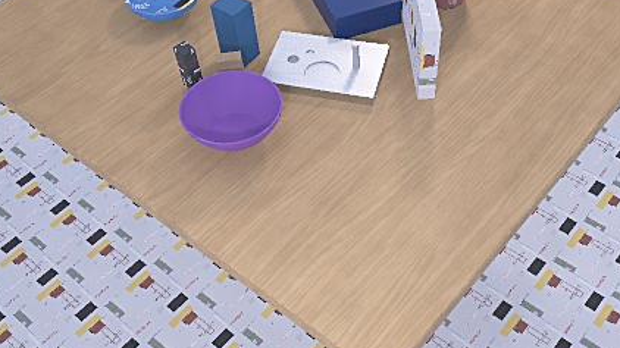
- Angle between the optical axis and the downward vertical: 40 degrees
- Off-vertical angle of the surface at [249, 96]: 38 degrees
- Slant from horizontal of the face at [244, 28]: 90 degrees
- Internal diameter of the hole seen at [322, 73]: 5.2cm
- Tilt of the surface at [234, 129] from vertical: 90 degrees
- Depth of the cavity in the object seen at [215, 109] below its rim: 4.8cm
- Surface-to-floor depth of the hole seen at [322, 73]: 0.3cm
